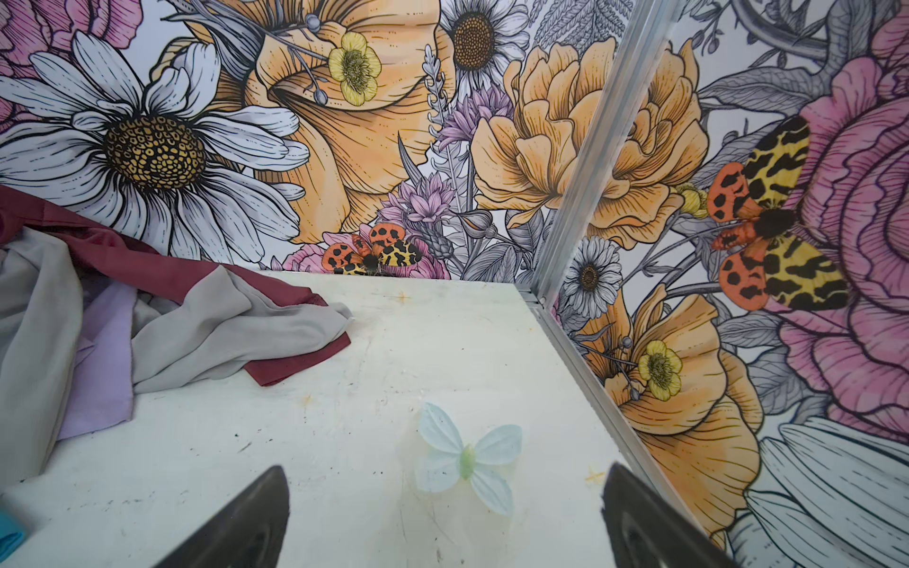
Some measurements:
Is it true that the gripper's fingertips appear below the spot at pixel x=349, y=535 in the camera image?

no

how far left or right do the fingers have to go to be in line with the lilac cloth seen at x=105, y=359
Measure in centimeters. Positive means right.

-28.8

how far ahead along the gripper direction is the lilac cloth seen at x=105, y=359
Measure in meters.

0.164

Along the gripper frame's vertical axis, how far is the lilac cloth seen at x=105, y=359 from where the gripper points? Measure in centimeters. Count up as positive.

-7.6

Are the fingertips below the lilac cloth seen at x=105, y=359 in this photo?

yes

